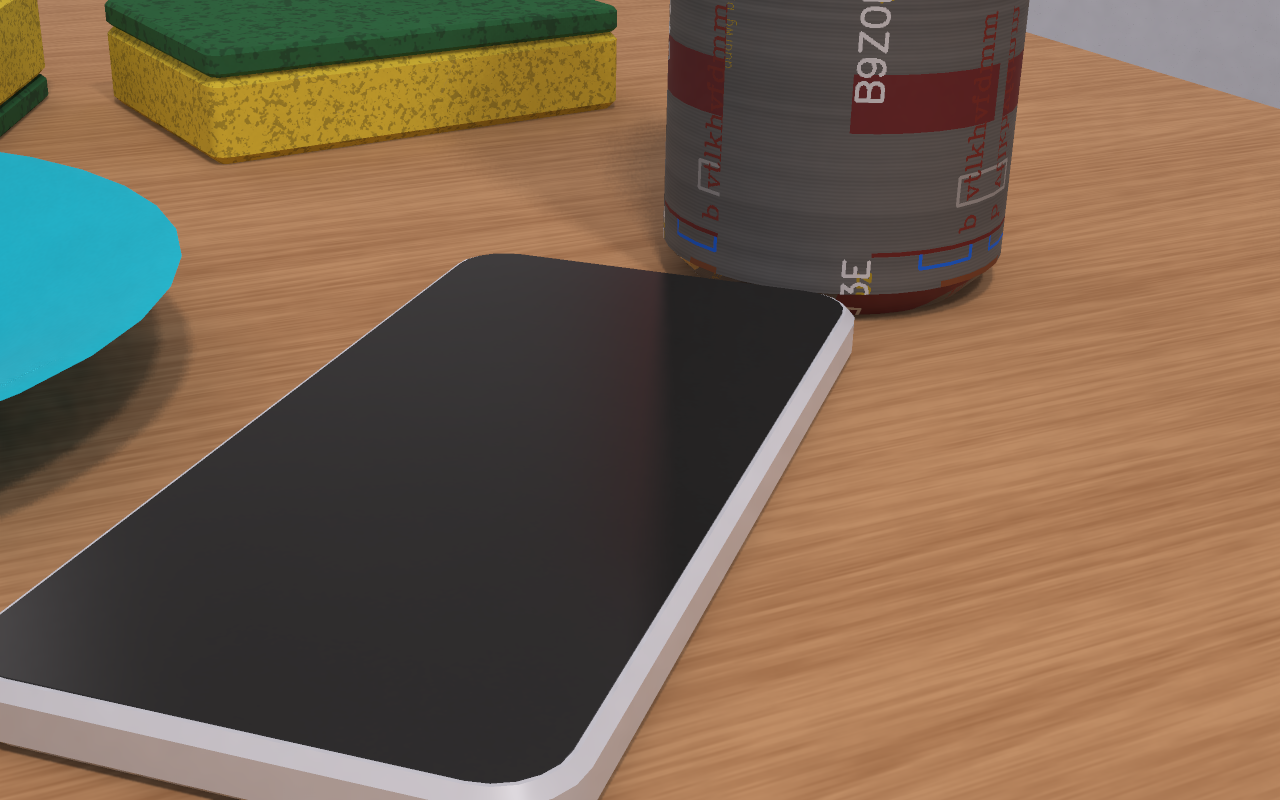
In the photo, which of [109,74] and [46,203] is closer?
[46,203]

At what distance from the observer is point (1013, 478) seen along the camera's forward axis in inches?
9.51

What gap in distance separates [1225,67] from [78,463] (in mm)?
3396

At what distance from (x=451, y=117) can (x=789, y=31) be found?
0.479 feet

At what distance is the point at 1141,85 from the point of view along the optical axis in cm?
46.9

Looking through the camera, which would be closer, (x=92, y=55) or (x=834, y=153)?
(x=834, y=153)

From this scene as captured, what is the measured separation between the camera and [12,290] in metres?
0.277

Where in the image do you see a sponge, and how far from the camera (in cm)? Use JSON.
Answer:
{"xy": [354, 68], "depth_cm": 38.7}

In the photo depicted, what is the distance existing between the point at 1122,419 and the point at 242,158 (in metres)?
0.209

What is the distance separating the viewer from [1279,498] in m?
0.238

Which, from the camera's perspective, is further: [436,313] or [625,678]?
[436,313]

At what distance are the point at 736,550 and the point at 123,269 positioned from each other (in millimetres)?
112

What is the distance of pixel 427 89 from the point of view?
15.69 inches

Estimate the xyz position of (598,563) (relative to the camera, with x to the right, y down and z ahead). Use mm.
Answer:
(-5, 19, 200)

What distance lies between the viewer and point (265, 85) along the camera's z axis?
0.375 meters

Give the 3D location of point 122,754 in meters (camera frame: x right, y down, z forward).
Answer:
(-0.052, 0.036, 0.171)

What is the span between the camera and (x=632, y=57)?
48.8cm

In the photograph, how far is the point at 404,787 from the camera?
0.530 ft
